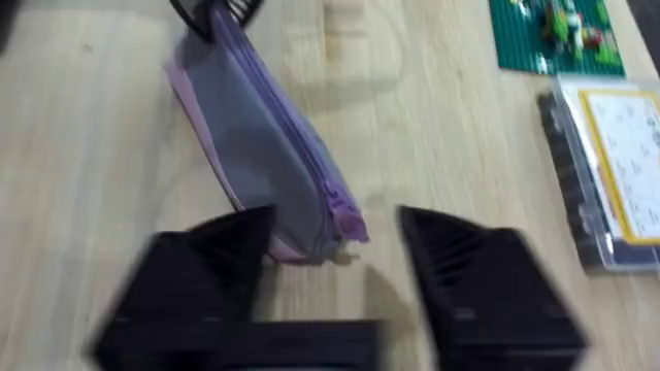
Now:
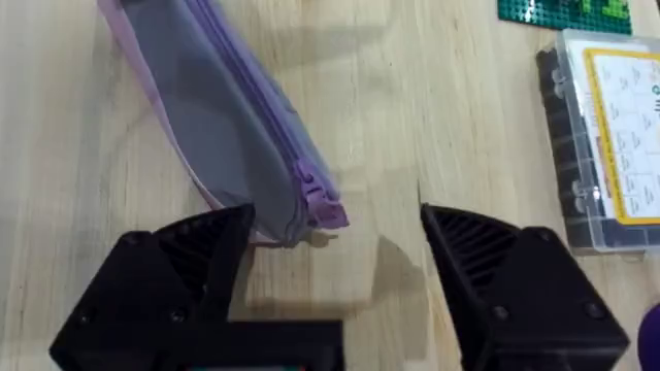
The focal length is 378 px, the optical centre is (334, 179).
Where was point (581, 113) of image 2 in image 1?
[580, 145]
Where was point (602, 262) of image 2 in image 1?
[617, 283]
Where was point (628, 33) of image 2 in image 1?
[622, 75]
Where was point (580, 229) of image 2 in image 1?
[589, 250]
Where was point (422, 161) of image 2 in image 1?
[435, 191]
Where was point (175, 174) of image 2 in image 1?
[220, 203]
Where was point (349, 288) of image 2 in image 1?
[372, 305]
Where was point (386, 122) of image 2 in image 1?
[401, 157]
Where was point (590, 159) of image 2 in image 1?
[592, 184]
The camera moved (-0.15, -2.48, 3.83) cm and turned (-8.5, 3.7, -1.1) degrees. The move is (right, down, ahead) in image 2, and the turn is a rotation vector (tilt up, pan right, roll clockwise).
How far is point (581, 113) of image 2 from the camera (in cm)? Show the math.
Same point in image 1: (580, 145)
Lens distortion: small
Without the rotation = (580, 145) rotated by (8.5, -3.7, 1.1) degrees = (553, 94)
Shift in x = 553 - 581 = -28 px
Pixels from centre = 553 - 334 = 219 px
Depth = (focal length · move right - pixels from centre · move ahead) / shift = (378 · (-0.15) - 219 · 3.83) / (-28) = (-56.7 - 838.77) / (-28) = -895.47 / (-28) = 32.0 cm
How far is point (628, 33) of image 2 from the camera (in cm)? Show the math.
Same point in image 1: (622, 75)
Lens distortion: small
Without the rotation = (622, 75) rotated by (8.5, -3.7, 1.1) degrees = (601, 24)
Shift in x = 601 - 628 = -27 px
Pixels from centre = 601 - 334 = 267 px
Depth = (focal length · move right - pixels from centre · move ahead) / shift = (378 · (-0.15) - 267 · 3.83) / (-27) = (-56.7 - 1022.61) / (-27) = -1079.31 / (-27) = 40.0 cm
